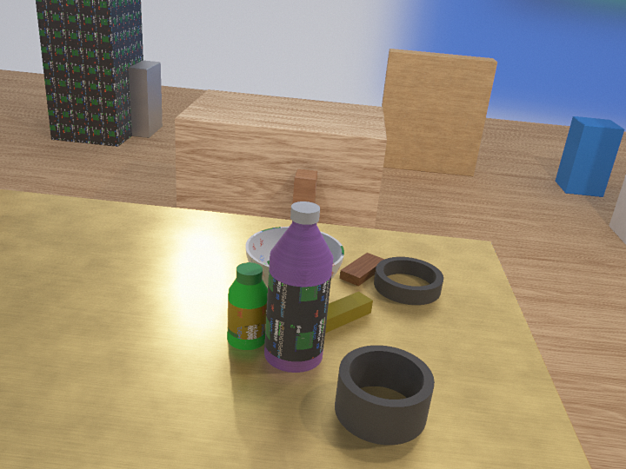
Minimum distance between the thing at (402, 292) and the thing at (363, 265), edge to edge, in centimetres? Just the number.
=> 0.6
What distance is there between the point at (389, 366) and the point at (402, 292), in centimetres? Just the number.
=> 18.3
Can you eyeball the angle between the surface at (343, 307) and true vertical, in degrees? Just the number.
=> 89
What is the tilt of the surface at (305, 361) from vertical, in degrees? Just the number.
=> 1
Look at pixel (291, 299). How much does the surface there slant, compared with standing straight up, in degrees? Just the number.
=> 0
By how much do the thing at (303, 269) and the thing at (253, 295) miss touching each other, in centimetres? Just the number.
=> 0.4
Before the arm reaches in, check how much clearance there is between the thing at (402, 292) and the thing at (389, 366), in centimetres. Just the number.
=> 17.3
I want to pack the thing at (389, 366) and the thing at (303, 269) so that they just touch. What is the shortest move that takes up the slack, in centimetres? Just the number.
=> 4.5
